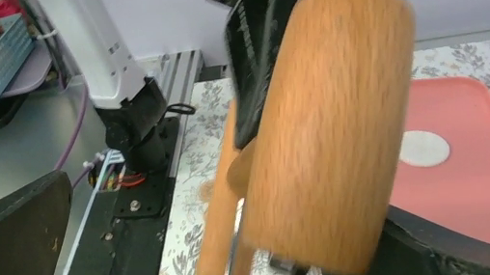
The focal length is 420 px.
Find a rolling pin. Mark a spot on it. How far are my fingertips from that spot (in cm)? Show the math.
Where the fingertips would meet: pixel (186, 176), depth ≈ 14.9 cm
Rolling pin: pixel (334, 113), depth ≈ 8.5 cm
Forward = object depth - fingertip depth = 8.5 - 14.9 = -6.4 cm
Right of the fingertips ≈ 3.0 cm
Down from the fingertips ≈ -2.1 cm
Total distance = √(forward² + right² + down²) = √((-6.4)² + 3.0² + (-2.1)²) = 7.4 cm
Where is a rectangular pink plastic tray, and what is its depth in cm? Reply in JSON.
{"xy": [473, 193], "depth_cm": 46.4}
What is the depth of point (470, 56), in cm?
63.3
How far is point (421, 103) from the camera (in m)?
0.583
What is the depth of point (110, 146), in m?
0.576
